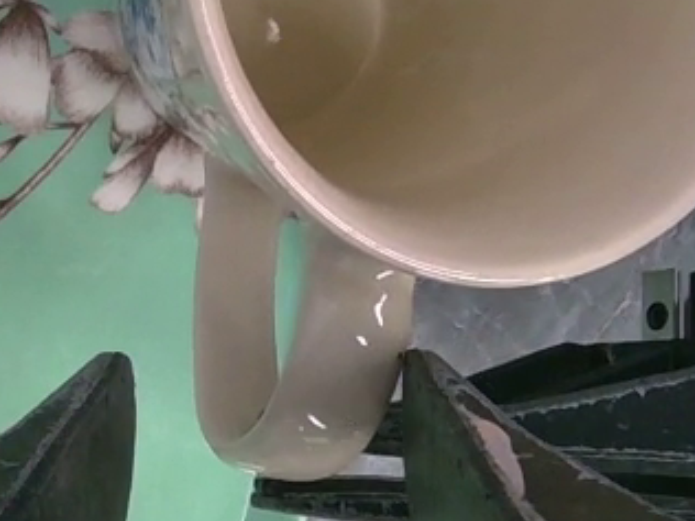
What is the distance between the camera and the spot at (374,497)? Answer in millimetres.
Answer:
155
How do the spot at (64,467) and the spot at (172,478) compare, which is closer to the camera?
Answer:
spot at (64,467)
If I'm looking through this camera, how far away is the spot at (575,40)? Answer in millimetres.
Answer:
142
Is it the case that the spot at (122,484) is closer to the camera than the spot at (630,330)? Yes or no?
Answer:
Yes.
